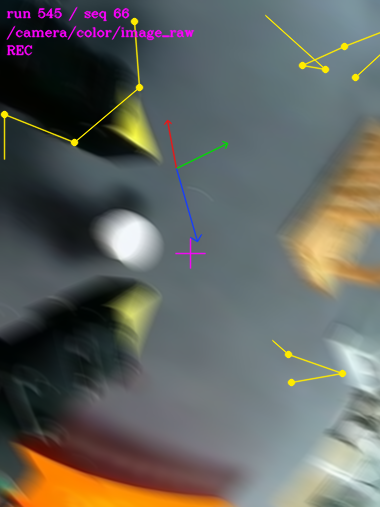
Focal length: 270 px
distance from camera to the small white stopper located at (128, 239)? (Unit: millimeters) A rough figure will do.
115 mm.
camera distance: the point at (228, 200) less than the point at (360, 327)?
Yes.
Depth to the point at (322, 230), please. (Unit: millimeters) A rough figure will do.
202 mm.
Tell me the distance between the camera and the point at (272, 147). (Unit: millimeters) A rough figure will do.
182 mm.
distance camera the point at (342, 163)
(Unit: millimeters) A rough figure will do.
234 mm.
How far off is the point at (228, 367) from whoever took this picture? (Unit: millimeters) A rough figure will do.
189 mm.
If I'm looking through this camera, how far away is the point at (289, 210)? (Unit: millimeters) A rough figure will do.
199 mm.
